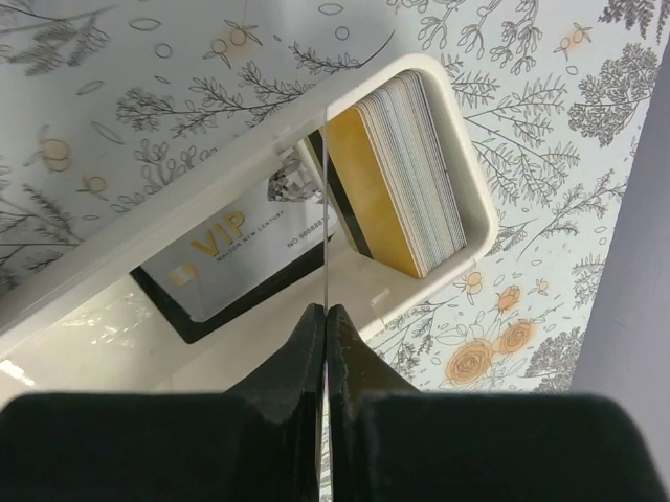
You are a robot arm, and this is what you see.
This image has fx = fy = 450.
**Question:** Camera distance of the point at (549,196)?
A) 29 cm
B) 14 cm
C) 6 cm
D) 63 cm
**Answer:** A)

**Question:** What distance separates the point at (539,342) from the point at (49,134)?
A) 53 cm
B) 35 cm
**Answer:** B)

**Question:** is the point at (593,267) closer than 70 cm to the camera
A) Yes
B) No
**Answer:** A)

**Question:** If you measured from the camera, how much farther would the point at (627,325) be than the point at (473,468)?
A) 142 cm
B) 68 cm
C) 33 cm
D) 296 cm
**Answer:** C)

**Question:** At what distance from the camera does the point at (483,388) appear?
A) 17 cm
B) 35 cm
**Answer:** B)

